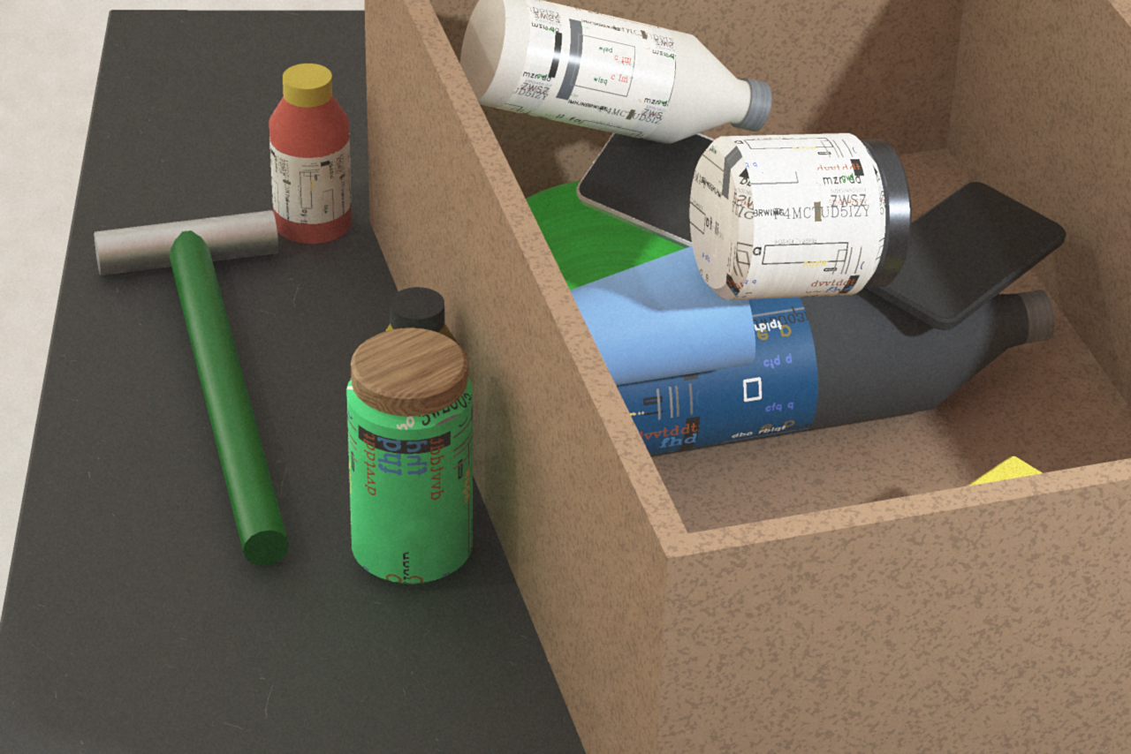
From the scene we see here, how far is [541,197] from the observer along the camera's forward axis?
1.804m

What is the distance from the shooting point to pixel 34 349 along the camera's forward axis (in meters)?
3.066

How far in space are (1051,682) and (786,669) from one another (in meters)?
0.140

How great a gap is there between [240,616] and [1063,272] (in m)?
0.557

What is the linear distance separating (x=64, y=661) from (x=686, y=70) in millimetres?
490

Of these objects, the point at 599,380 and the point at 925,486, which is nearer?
the point at 599,380

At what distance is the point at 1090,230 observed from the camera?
5.676 ft

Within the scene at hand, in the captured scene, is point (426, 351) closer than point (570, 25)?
Yes

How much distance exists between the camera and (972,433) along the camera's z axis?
1.692 m

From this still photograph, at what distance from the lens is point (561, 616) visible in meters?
1.489

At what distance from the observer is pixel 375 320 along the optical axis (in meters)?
1.774

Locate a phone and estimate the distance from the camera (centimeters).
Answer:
(968, 254), 167.4 centimeters

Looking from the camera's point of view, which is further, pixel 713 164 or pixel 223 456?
pixel 223 456

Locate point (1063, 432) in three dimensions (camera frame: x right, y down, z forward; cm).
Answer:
(28.8, 3.2, 169.5)

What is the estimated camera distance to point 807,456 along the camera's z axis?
1.672m

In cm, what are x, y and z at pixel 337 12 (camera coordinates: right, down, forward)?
(-16.0, -25.7, 206.4)

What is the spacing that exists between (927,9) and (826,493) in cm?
37.8

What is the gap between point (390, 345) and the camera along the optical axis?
1.534 meters
